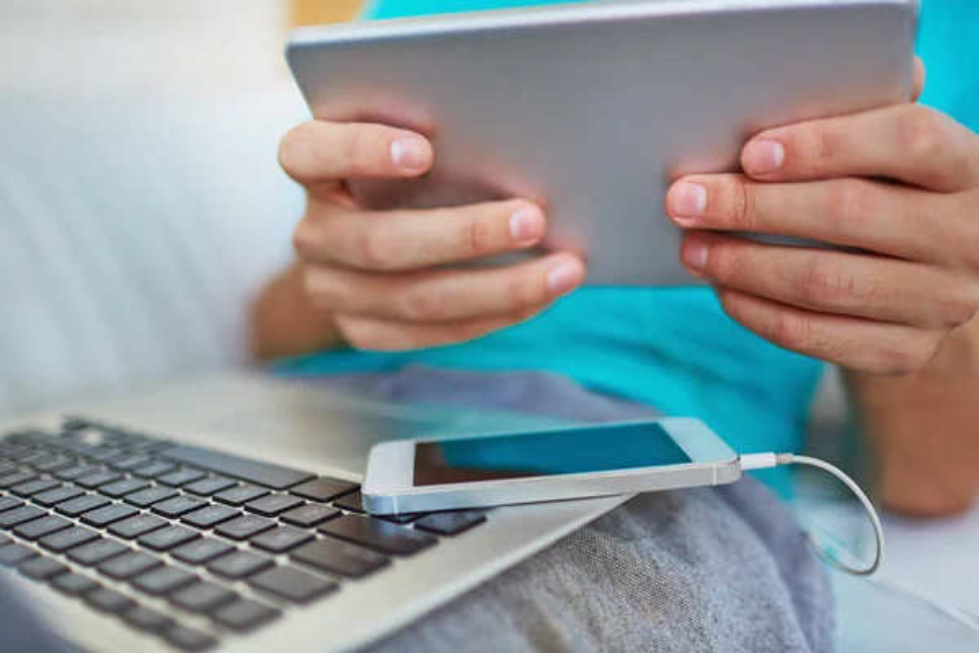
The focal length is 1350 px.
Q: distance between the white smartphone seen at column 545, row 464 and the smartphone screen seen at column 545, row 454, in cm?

1.1 centimetres

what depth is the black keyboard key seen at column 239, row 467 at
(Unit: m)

0.459 metres

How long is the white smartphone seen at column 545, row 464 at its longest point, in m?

0.116 metres

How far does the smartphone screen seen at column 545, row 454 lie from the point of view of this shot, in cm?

43.6 centimetres

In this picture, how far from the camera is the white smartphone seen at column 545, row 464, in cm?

42.5 centimetres

